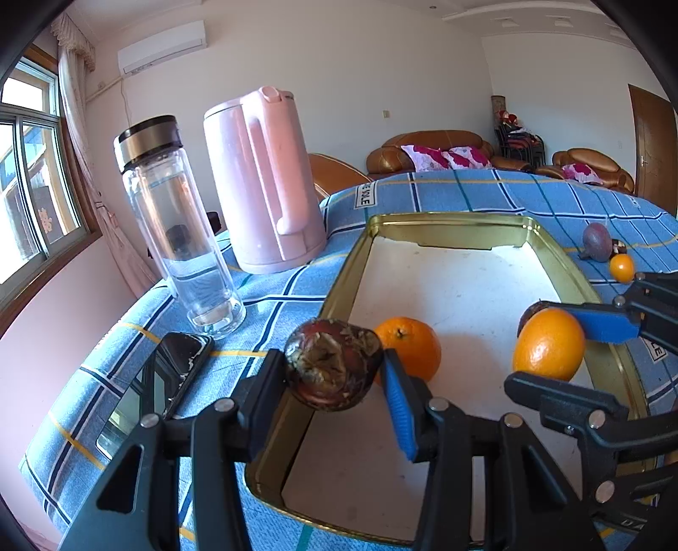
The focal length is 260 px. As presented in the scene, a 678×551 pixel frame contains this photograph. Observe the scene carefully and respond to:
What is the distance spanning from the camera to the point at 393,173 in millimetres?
2261

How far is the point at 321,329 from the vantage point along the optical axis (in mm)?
110

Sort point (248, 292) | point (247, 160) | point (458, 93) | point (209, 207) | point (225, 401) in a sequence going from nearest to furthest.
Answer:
1. point (225, 401)
2. point (247, 160)
3. point (248, 292)
4. point (209, 207)
5. point (458, 93)

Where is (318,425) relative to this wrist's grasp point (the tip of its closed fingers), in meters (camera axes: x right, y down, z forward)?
(-0.008, 0.046, 0.009)

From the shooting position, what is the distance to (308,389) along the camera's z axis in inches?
3.93

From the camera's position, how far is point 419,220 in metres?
0.276

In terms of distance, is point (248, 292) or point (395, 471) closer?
point (395, 471)

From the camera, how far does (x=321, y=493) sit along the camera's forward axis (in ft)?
0.341

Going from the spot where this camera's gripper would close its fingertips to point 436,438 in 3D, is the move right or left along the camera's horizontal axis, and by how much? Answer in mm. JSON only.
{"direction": "right", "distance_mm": 32}

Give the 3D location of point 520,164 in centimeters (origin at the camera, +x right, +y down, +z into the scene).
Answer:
(249.0, -165.4, 243.6)

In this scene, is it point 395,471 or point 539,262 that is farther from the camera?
point 539,262

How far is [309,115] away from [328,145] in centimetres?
37.4

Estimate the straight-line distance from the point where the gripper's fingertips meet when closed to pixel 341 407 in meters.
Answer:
0.033

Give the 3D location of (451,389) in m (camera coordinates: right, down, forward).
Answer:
(0.075, 0.062, 0.141)

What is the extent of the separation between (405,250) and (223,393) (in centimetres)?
23.6

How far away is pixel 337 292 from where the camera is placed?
188 mm

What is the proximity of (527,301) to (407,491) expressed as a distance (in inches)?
7.36

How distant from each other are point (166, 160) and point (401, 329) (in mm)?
222

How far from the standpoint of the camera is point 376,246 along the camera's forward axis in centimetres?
28.9

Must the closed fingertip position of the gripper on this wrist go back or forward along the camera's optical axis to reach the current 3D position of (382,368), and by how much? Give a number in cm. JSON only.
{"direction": "back", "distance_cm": 2.0}

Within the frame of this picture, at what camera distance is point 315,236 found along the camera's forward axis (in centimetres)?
34.2

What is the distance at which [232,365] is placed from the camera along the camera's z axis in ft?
0.667

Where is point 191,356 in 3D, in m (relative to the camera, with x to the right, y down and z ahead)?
(-0.129, 0.062, 0.209)

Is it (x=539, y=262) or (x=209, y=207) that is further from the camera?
(x=209, y=207)

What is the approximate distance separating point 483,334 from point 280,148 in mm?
236

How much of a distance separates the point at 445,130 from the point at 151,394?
351.5cm

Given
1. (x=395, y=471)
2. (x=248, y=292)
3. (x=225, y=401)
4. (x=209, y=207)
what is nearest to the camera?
(x=225, y=401)
